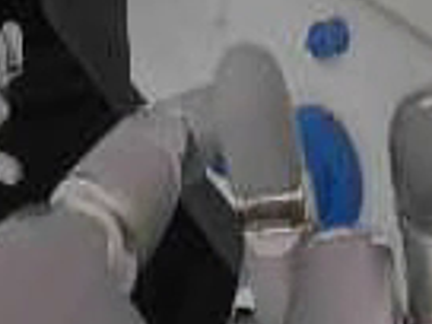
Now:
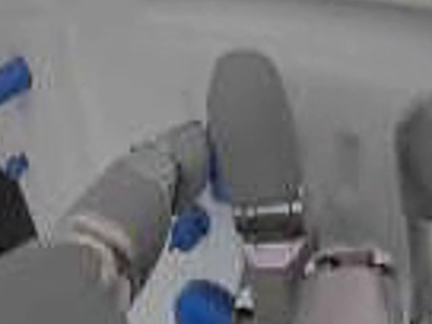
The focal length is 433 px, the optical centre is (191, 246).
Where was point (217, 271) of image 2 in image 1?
[340, 93]
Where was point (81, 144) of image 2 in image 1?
out of view
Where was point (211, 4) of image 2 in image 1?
out of view
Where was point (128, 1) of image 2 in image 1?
out of view
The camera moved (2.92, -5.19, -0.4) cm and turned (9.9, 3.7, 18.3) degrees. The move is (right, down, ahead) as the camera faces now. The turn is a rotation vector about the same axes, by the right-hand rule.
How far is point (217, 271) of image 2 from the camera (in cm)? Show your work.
Same point in image 1: (340, 93)
Lens distortion: too large to triangulate
Depth by eye ≈ 21.4 cm
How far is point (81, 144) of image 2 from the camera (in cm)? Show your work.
Same point in image 1: out of view, so can't triangulate
Depth by eye ≈ 23.4 cm
